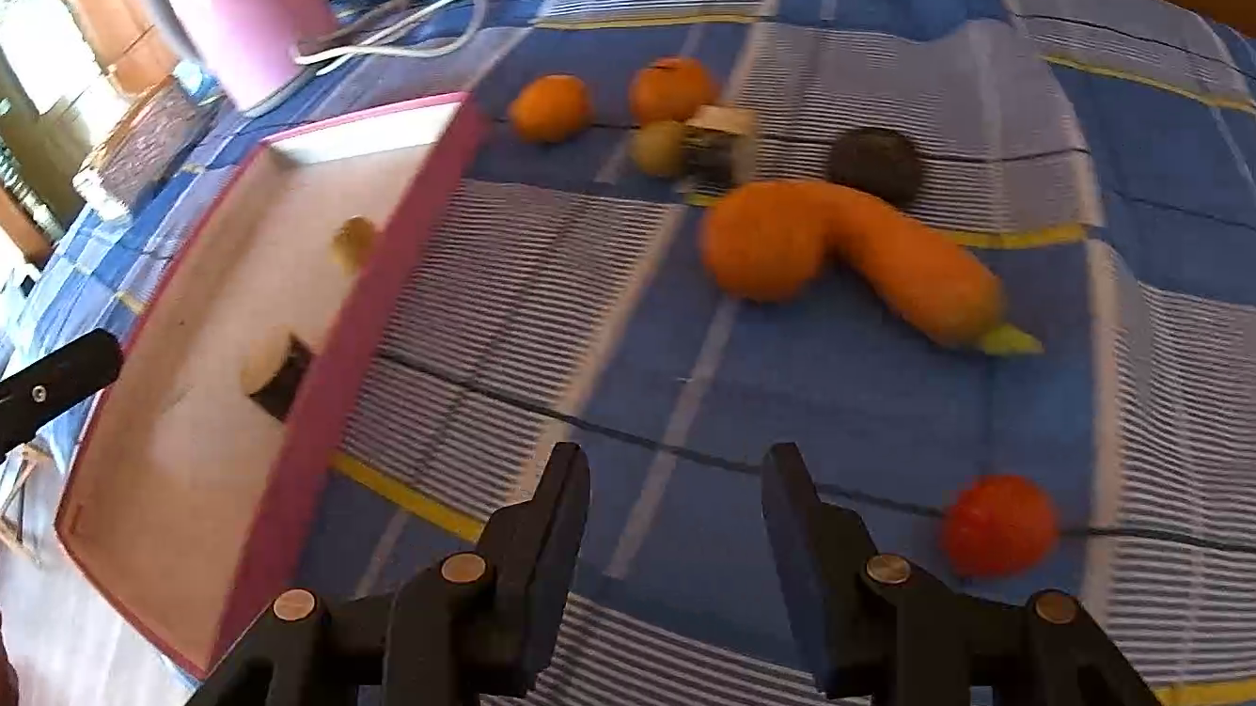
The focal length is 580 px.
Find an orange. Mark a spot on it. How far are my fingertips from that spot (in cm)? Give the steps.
Where the fingertips would meet: at (678, 463), depth: about 12.9 cm
Orange: at (553, 107), depth: about 27.1 cm
Forward = object depth - fingertip depth = 27.1 - 12.9 = 14.2 cm
Right of the fingertips: about -6.1 cm
Down from the fingertips: about -13.3 cm
Distance = sqrt(forward^2 + right^2 + down^2) = sqrt(14.2^2 + (-6.1)^2 + (-13.3)^2) = 20.4 cm
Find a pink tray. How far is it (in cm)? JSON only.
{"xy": [187, 443], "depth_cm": 20.8}
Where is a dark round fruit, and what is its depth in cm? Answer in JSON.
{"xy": [871, 158], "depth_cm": 21.1}
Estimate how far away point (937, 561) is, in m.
0.135
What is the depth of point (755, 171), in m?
0.239
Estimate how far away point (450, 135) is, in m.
0.265
